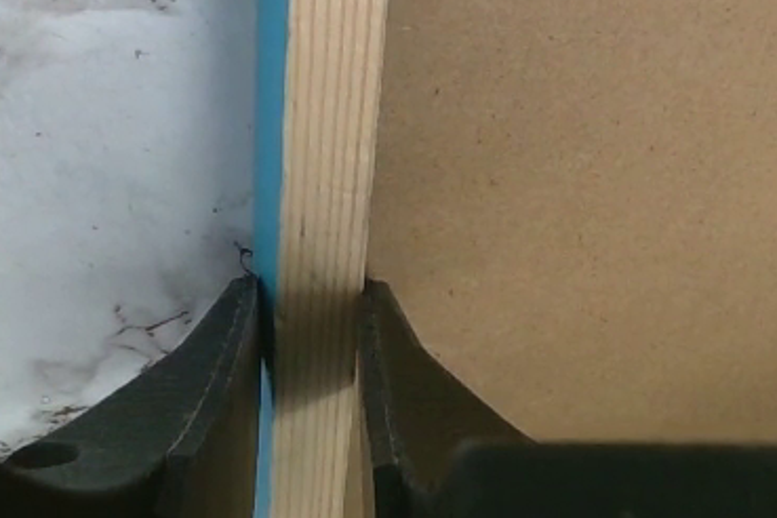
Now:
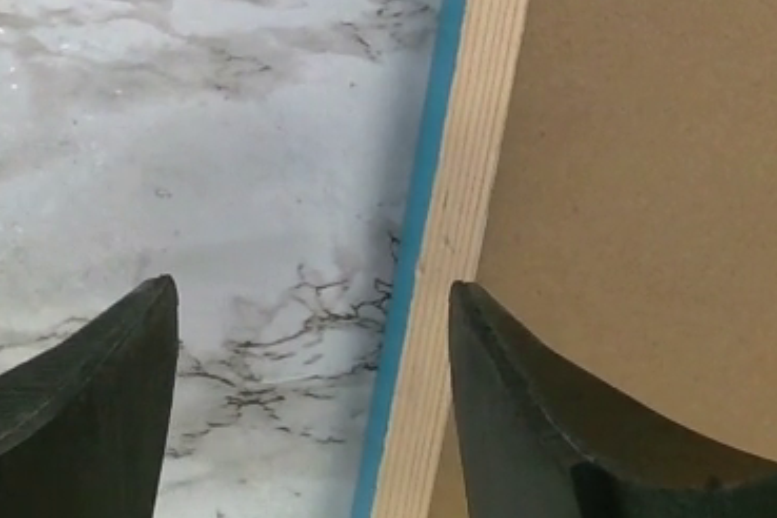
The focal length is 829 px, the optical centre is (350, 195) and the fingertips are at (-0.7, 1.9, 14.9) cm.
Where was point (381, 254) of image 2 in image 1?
[230, 271]
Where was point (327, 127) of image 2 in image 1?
[113, 121]
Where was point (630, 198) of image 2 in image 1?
[566, 156]
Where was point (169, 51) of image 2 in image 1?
out of view
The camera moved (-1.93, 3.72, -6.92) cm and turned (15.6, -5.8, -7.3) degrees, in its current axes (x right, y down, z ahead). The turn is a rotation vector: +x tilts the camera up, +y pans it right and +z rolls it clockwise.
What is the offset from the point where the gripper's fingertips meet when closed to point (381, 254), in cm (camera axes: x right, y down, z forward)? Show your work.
Match in image 1: (230, 271)
Lens distortion: small
Corrected for the turn = (230, 271) rotated by (-15.6, 5.8, 7.3) degrees = (286, 496)
Shift in y = 496 - 254 = 242 px
Pixels from centre = 496 - 195 = 301 px
Depth = (focal length · move down - pixels from centre · move ahead) / shift = (829 · 3.72 - 301 · (-6.92)) / 242 = (3083.88 - (-2082.92)) / 242 = 5166.8 / 242 = 21.4 cm
Right of the camera = (x - centre x) · depth / focal length = (381 - 350) · 21.4 / 829 = 0.8 cm
Down from the camera = (y - centre y) · depth / focal length = (254 - 195) · 21.4 / 829 = 1.5 cm
Offset = (right, down, depth) - fingertips = (0.8, 1.5, 21.4) - (-0.7, 1.9, 14.9) = (1.5, -0.4, 6.5) cm
Between the fingers? no
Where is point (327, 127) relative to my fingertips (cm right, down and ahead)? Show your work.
Match in image 1: (113, 121)
Lens distortion: small
Corrected for the turn = (113, 121) rotated by (-15.6, 5.8, 7.3) degrees = (197, 323)
Shift in y = 323 - 127 = 196 px
Pixels from centre = 323 - 195 = 128 px
Depth = (focal length · move down - pixels from centre · move ahead) / shift = (829 · 3.72 - 128 · (-6.92)) / 196 = (3083.88 - (-885.76)) / 196 = 3969.64 / 196 = 20.3 cm
Right of the camera = (x - centre x) · depth / focal length = (327 - 350) · 20.3 / 829 = -0.6 cm
Down from the camera = (y - centre y) · depth / focal length = (127 - 195) · 20.3 / 829 = -1.7 cm
Offset = (right, down, depth) - fingertips = (-0.6, -1.7, 20.3) - (-0.7, 1.9, 14.9) = (0.1, -3.6, 5.4) cm
Between the fingers? no
